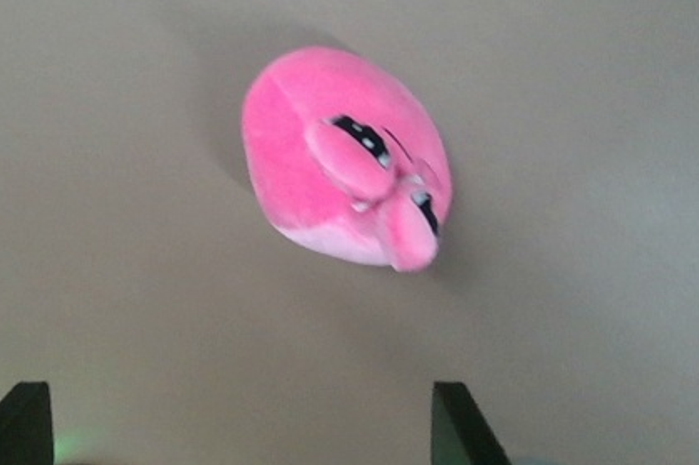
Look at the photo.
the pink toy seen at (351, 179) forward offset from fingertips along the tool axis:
9.2 in
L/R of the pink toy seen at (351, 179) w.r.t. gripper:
Right
